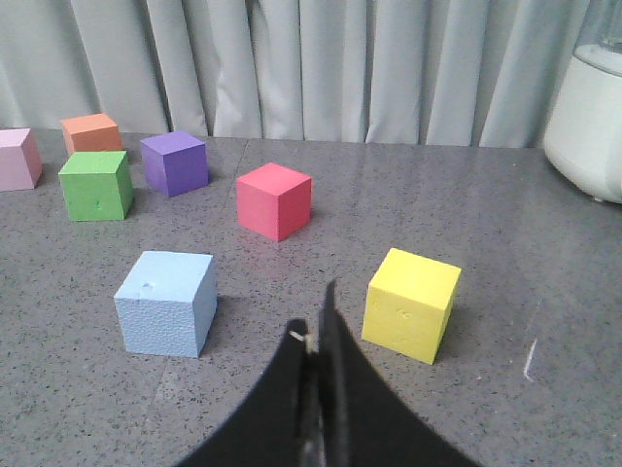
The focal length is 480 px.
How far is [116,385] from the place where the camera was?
0.36m

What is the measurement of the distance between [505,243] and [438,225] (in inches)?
3.02

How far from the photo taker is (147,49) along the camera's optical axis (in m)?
0.73

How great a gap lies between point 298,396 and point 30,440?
327 millimetres

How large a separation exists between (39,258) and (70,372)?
0.561ft

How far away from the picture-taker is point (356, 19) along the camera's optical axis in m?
0.69

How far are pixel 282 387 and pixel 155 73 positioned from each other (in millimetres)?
757

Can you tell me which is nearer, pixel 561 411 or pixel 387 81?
pixel 561 411

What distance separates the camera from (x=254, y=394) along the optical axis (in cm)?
8.0

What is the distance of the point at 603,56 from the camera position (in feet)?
1.94

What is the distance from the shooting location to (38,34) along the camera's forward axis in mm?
723

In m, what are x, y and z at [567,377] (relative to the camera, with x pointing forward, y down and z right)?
(0.383, 0.123, 0.205)

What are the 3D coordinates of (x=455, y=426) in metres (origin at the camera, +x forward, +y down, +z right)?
(0.342, 0.145, 0.104)

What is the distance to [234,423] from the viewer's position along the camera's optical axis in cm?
7.2

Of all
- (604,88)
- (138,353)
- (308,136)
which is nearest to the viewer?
(138,353)

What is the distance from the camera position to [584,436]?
338 mm

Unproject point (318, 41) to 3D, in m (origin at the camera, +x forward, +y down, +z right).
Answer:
(0.703, -0.264, 0.015)

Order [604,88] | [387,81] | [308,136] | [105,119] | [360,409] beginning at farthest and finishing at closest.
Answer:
[308,136]
[387,81]
[105,119]
[604,88]
[360,409]

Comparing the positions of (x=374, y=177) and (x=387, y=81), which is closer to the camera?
(x=374, y=177)

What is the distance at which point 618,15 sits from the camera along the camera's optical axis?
64.2 cm

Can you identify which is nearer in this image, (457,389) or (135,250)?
(457,389)

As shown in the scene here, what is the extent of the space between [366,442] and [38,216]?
596mm

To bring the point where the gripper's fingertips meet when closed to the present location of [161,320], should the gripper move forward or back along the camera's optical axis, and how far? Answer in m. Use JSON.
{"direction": "forward", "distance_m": 0.255}

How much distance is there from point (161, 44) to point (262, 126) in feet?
0.64

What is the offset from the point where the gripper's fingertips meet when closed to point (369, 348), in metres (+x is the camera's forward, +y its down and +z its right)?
(0.285, 0.074, 0.049)

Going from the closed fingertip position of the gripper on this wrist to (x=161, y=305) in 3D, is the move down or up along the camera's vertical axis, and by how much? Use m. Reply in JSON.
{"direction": "down", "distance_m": 0.031}

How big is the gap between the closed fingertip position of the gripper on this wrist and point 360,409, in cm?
4.2
